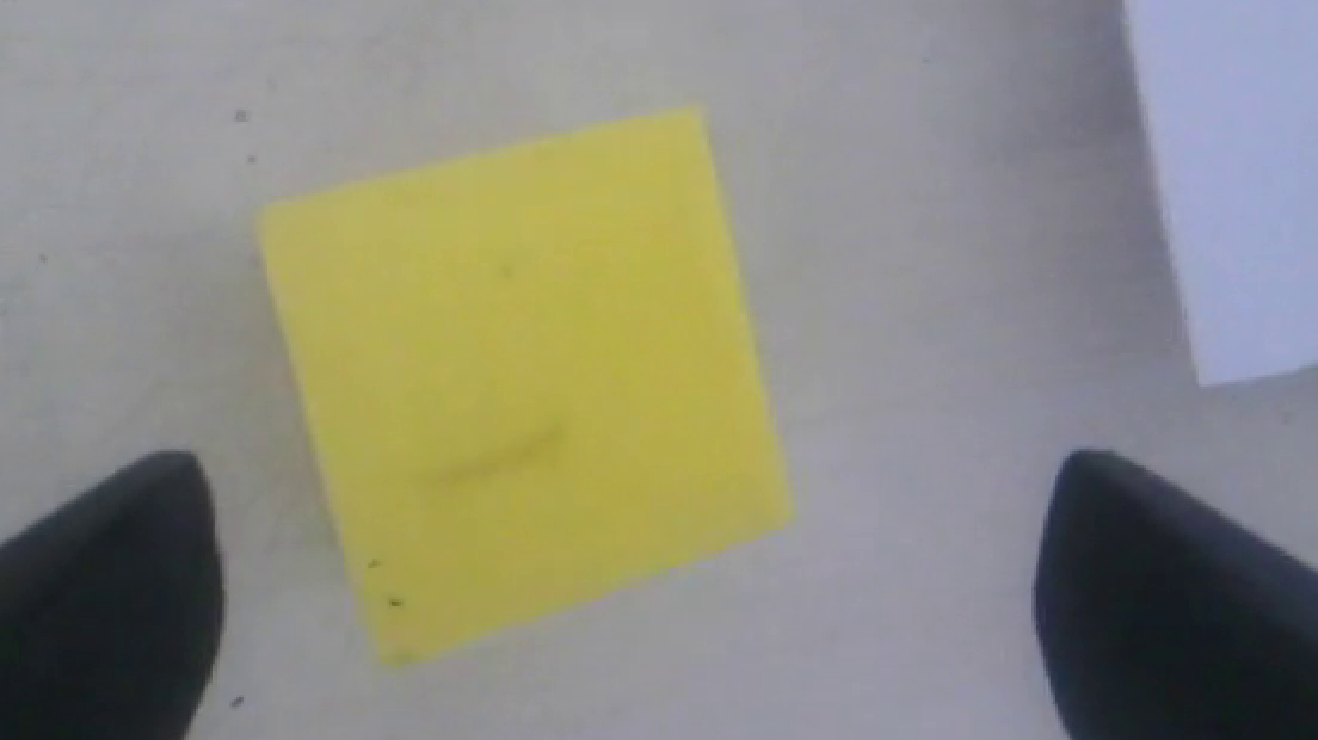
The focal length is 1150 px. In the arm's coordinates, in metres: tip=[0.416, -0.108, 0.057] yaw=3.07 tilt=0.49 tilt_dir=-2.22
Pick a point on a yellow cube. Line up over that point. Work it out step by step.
Yellow cube: pixel (519, 328)
Spot straight below the gripper: (562, 534)
Offset right in the picture: about -0.007 m
Offset up in the picture: about 0.027 m
Picture right, in the arm's axes = (cos(yaw), sin(yaw)) = (cos(3.07), sin(3.07)) = (-0.997, 0.072)
Picture up, in the arm's axes = (-sin(yaw), cos(yaw)) = (-0.072, -0.997)
Move = offset right * picture right + offset up * picture up = -0.007 * (-0.997, 0.072) + 0.027 * (-0.072, -0.997) = (0.005, -0.027) m
Goal = tip + move = (0.416, -0.108) + (0.005, -0.027) = (0.421, -0.135) m
Length of the move = sqrt(0.005^2 + (-0.027)^2) = 0.027 m
Lined up before moving (within 0.02 m)? 0.027 >= 0.02, so no
